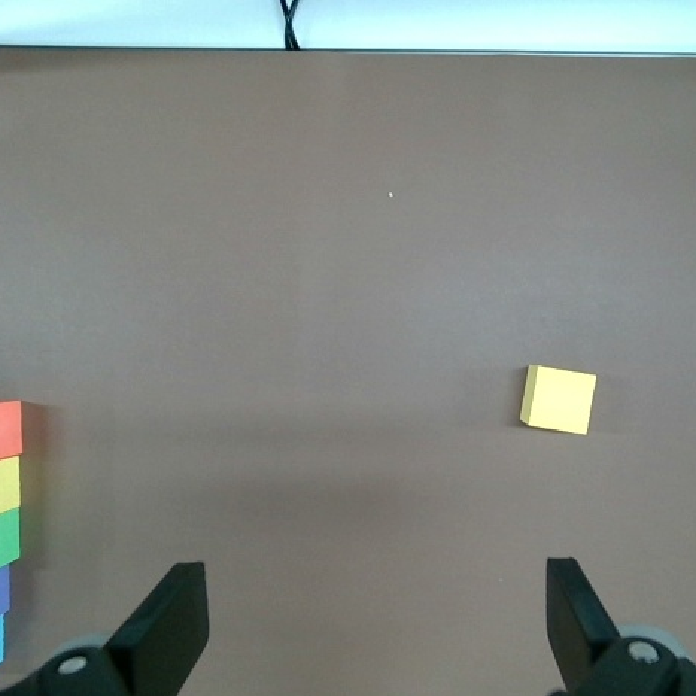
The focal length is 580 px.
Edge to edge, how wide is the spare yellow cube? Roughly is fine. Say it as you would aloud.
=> Three inches
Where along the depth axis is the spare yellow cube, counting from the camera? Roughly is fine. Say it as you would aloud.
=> Twenty-three inches
